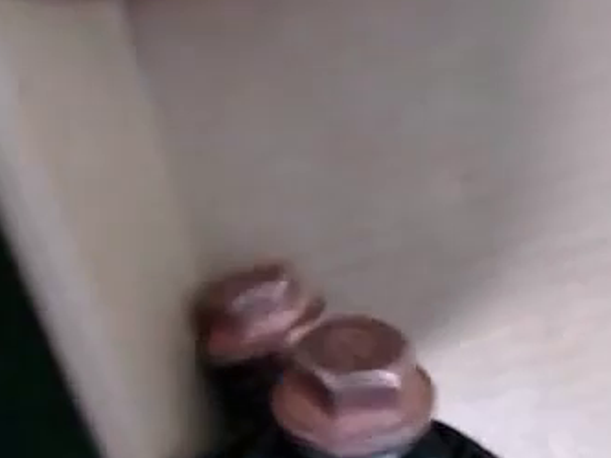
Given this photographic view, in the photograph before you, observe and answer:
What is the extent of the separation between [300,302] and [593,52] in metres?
0.070

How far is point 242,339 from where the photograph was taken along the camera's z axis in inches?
5.38

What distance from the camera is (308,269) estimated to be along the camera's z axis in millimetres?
151

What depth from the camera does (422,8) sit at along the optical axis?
14.6cm

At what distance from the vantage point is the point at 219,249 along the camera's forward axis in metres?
0.149

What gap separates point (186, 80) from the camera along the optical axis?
144 mm

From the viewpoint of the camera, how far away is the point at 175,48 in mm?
143

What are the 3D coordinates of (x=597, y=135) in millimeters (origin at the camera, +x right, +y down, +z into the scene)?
(54, -18, 153)

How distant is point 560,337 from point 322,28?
0.073 m

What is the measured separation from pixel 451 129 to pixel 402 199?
0.60 inches

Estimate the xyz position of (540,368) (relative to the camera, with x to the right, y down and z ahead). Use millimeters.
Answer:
(46, 27, 159)

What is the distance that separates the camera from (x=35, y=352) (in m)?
0.150

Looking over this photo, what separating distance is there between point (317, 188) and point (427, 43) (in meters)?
0.032

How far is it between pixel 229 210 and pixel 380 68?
0.036 metres

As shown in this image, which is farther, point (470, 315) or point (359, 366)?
point (470, 315)

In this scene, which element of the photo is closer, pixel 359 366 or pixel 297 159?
pixel 359 366

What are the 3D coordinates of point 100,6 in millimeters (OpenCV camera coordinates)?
(-31, -34, 135)

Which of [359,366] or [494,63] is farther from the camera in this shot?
[494,63]

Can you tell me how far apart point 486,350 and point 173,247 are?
6.2cm

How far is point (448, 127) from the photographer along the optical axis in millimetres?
150

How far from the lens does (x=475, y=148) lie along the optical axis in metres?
0.151
